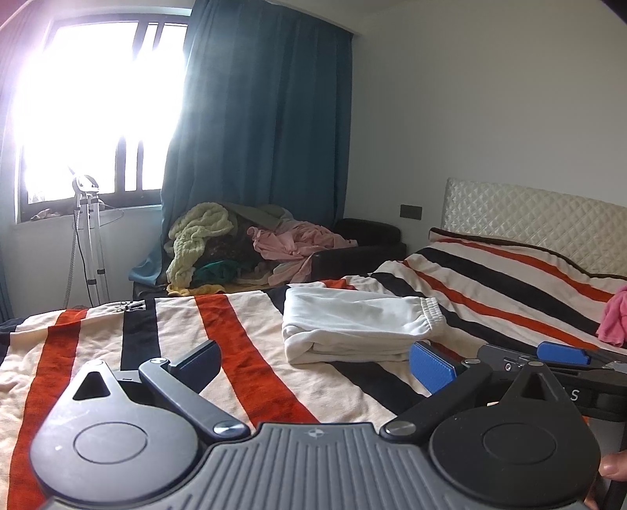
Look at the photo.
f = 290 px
[request] Tell me the distance from the camera to the surface at (466, 306). (Unit: centimetres)
[reply] approx. 91 cm
[request] Which has the lower depth value, the surface at (312, 310) or the surface at (154, 239)?
[reply] the surface at (312, 310)
[request] If I'm looking through this camera, how far away is the surface at (227, 157)? (Unit: centimetres)
[reply] approx. 173 cm
[request] Of the two, the surface at (275, 350) and the surface at (301, 133), which one is farther back?
[reply] the surface at (301, 133)
